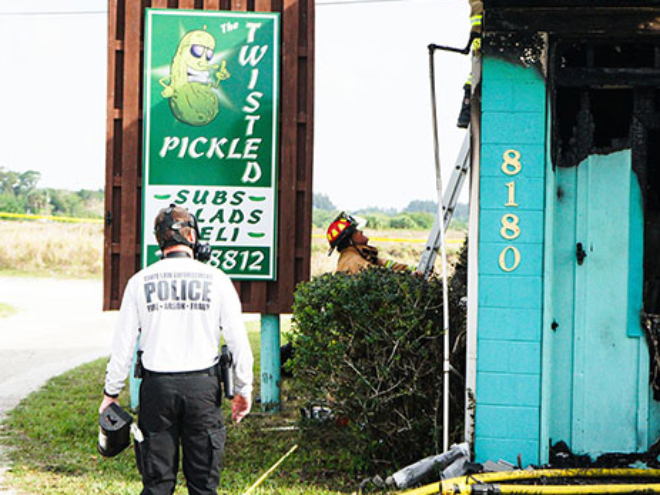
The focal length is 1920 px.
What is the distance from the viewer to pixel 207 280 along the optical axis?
1049cm

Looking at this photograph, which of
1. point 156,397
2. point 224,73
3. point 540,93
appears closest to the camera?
point 156,397

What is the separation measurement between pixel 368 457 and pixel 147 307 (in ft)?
12.8

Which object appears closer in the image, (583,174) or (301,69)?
(583,174)

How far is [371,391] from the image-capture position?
1364 cm

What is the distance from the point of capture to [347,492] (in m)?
13.2

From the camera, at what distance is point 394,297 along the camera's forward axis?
44.4 feet

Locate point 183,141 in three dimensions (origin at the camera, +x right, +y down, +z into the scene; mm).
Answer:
(-1467, -1054, 19182)

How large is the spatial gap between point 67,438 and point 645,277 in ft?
21.8

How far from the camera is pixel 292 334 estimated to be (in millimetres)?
15273

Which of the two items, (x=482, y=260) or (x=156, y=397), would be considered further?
(x=482, y=260)

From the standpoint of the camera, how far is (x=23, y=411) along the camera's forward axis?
65.9ft

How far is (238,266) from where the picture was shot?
63.5ft

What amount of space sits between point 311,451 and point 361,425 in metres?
1.03

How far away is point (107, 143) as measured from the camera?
63.1 ft

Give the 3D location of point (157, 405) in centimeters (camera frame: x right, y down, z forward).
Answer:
(-92, 84, 1024)

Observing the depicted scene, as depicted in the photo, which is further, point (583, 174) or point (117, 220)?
point (117, 220)

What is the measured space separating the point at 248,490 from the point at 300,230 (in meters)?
6.56

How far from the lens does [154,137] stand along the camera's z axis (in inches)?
755

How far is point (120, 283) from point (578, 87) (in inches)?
304

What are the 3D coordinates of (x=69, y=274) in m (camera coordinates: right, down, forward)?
(-9.29, 0.96, 68.33)

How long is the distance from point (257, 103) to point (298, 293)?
4.54 meters

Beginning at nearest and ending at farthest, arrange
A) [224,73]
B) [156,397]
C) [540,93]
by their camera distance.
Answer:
1. [156,397]
2. [540,93]
3. [224,73]
